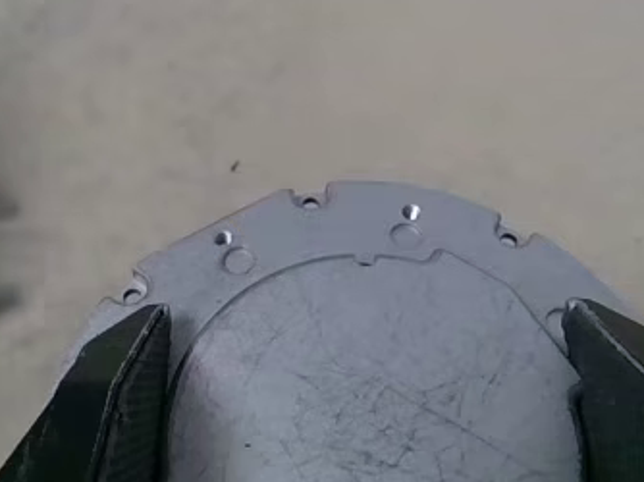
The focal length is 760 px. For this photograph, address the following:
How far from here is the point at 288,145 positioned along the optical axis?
175 millimetres

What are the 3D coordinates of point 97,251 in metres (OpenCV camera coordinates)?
(-0.048, 0.002, 0.162)

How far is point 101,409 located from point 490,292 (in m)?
0.06

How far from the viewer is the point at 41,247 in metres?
0.16

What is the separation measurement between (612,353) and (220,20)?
0.15m

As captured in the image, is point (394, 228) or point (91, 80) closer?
point (394, 228)

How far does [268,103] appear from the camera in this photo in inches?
7.25

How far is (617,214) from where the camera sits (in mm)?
152

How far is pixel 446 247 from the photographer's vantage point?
0.11 metres

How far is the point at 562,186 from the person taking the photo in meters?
0.16

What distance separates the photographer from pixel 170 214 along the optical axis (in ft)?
0.54

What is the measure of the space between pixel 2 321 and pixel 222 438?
7.8 centimetres

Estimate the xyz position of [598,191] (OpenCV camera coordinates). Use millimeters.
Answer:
(56, -10, 157)

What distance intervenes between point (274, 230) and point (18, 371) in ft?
0.21

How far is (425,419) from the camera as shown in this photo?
0.10 metres

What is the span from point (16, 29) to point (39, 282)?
0.318ft

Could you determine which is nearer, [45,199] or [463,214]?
[463,214]

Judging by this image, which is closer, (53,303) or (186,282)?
(186,282)

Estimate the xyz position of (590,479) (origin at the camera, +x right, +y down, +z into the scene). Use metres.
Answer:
(0.032, 0.029, 0.094)

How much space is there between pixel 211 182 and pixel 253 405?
0.08 metres

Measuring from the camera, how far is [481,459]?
0.306 ft
